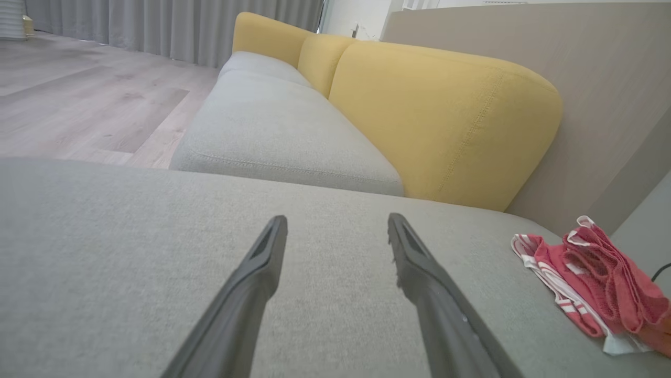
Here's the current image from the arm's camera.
> Which one's nearer, the yellow back cushion at 445,116 or the pale wooden floor at 78,104?
The yellow back cushion
> How far is it from the garment at 592,278 over to the pale wooden floor at 78,104?
201.4 centimetres
> Could you estimate how far pixel 88,50 is from the camera?
229.6 centimetres
> How much distance lies between the yellow back cushion at 445,116 and pixel 387,347, point to point?
59.5 centimetres
